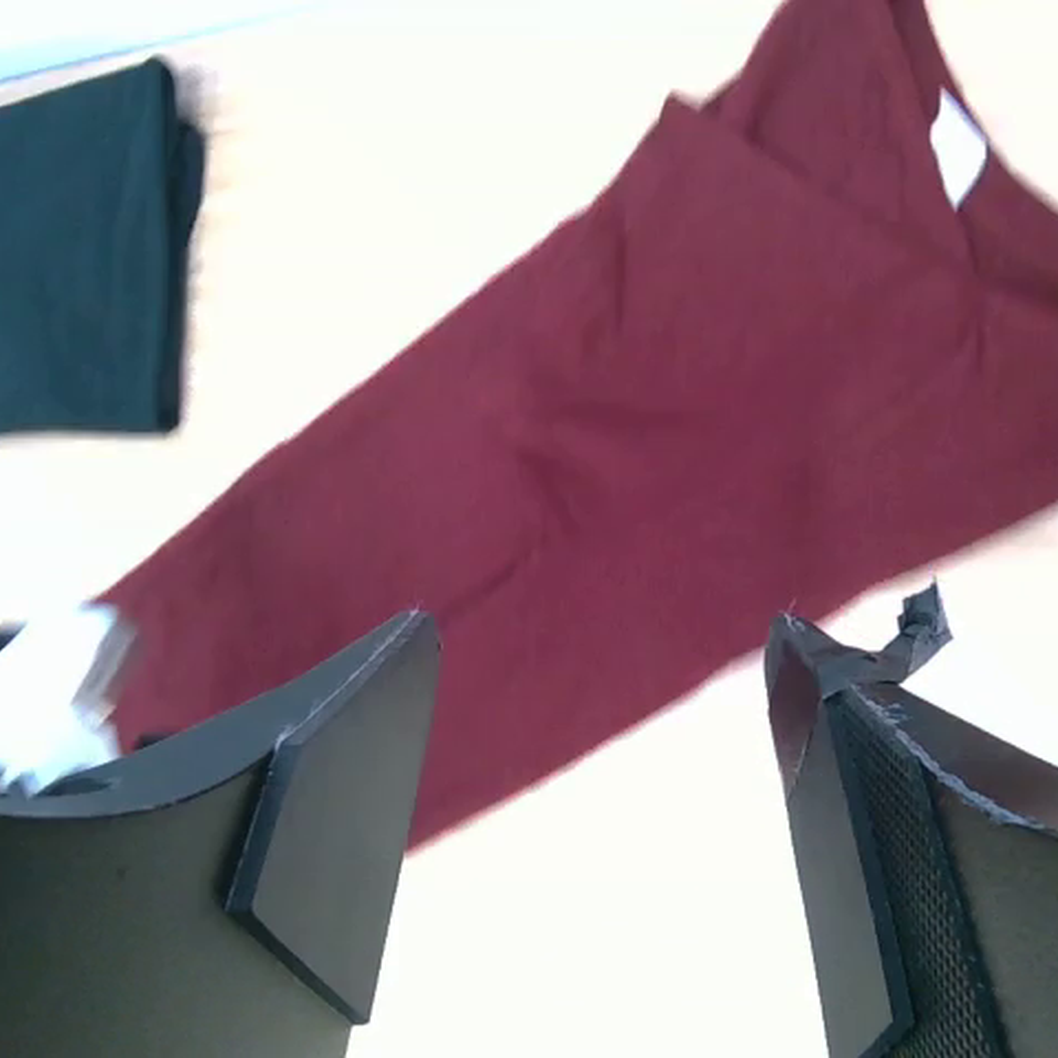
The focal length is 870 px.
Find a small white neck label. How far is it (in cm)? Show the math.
Pixel: (962, 150)
Edge pixels: (943, 91), (971, 186)
Size in pixels = sqrt((971 - 943)**2 + (186 - 91)**2) = 99 px
Physical size ~ 4.3 cm
Distance from the camera = focal length * physical size / size in pixels = 870 * 4.3 / 99 = 37.8 cm
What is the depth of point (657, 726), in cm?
39.9
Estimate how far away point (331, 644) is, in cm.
47.4
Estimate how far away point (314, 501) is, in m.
0.481
